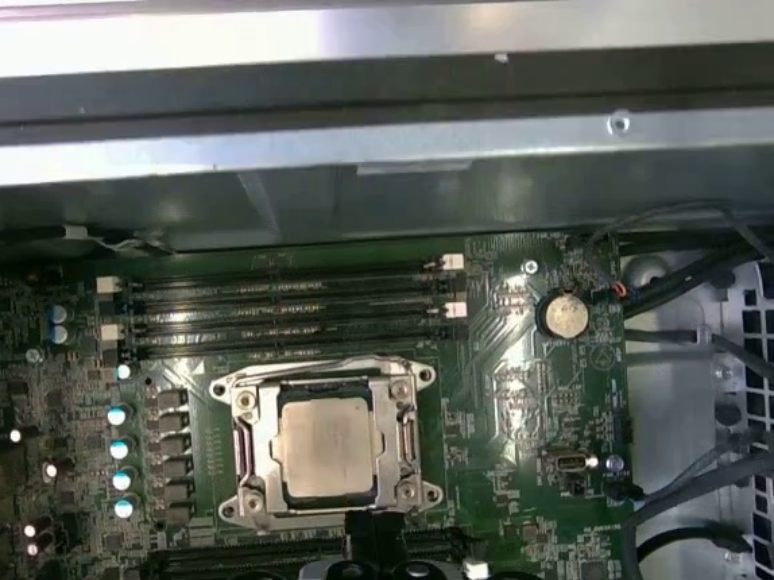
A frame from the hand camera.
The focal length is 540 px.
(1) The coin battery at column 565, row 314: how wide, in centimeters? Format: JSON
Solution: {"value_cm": 2.4}
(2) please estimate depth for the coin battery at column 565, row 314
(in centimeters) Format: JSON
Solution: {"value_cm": 24.3}
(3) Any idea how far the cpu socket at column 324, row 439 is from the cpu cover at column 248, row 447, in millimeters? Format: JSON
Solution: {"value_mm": 34}
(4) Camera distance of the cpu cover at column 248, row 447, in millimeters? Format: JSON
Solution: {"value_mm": 240}
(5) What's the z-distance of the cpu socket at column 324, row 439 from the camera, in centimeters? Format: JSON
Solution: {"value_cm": 23.7}
